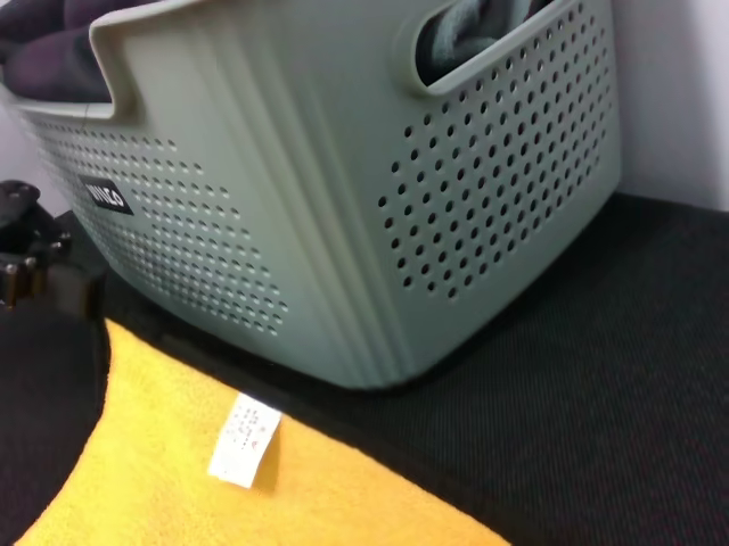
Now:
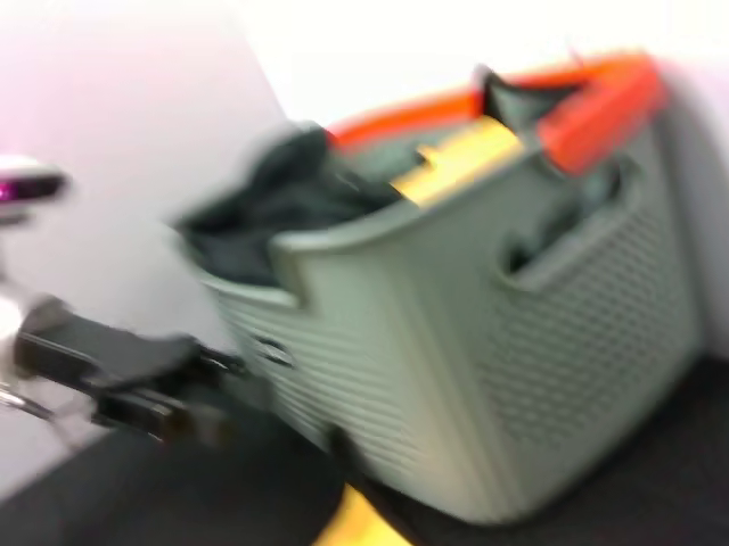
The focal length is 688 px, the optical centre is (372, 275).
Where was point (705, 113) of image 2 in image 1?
out of view
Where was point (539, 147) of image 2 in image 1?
out of view
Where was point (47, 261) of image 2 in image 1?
out of view
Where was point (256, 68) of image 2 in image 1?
out of view
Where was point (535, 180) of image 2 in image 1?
out of view
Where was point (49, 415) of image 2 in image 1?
out of view
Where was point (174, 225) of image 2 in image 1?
out of view
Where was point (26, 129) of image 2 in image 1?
out of view
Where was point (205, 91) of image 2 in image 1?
out of view
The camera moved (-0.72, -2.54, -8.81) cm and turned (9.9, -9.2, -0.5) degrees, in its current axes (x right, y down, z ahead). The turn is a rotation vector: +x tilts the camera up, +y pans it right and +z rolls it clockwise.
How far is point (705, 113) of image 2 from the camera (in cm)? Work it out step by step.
Same point in image 1: out of view, so can't triangulate
Depth ≈ 40.4 cm
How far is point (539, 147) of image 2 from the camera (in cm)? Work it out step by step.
Same point in image 1: out of view, so can't triangulate
Depth ≈ 34.3 cm
